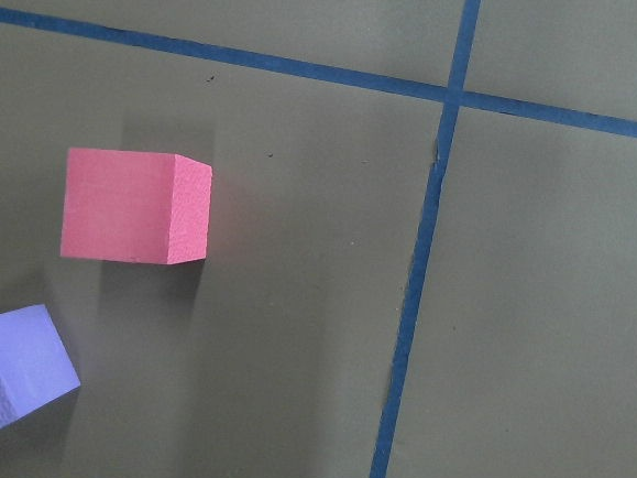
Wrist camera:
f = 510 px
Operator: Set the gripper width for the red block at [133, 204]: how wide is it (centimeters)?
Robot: 8.2
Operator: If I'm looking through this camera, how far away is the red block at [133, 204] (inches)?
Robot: 10.9
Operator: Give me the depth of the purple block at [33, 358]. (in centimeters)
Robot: 31.1
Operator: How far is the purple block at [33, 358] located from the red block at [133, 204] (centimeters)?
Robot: 12.6
